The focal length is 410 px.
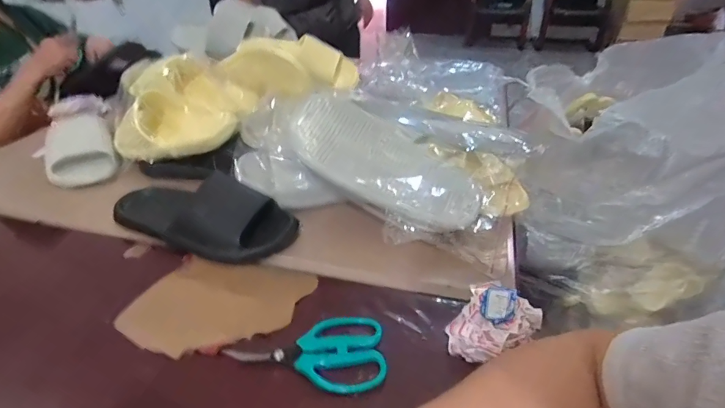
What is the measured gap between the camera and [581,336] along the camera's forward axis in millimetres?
349

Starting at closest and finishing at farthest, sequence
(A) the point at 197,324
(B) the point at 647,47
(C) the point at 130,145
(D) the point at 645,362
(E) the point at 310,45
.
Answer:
(D) the point at 645,362
(A) the point at 197,324
(C) the point at 130,145
(E) the point at 310,45
(B) the point at 647,47

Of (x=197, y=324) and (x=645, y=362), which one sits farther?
(x=197, y=324)

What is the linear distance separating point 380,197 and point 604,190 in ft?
1.978

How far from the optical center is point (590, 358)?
1.093 feet

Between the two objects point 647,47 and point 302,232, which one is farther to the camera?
point 647,47

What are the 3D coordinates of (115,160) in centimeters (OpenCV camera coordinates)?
(-41.5, -7.3, 68.7)

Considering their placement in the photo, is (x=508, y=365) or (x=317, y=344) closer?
(x=508, y=365)

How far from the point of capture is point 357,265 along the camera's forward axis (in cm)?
53.0

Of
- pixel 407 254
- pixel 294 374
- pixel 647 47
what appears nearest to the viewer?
pixel 294 374

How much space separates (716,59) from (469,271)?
0.891 meters

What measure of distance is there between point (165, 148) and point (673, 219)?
3.459ft

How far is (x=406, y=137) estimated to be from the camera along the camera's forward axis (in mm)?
536

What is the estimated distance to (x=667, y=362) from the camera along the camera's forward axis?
26.4 cm

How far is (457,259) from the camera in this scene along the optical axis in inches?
19.15

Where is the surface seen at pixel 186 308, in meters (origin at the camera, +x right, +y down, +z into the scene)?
(-0.197, 0.117, 0.457)

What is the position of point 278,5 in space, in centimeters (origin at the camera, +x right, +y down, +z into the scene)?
(-34.7, -81.9, 168.7)

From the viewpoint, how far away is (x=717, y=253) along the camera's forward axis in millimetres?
1005

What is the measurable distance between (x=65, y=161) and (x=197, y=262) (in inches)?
14.02

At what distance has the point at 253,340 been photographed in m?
0.424

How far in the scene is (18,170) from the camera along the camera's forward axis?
96.7cm

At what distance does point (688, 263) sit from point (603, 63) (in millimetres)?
548

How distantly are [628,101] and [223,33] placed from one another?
0.874m
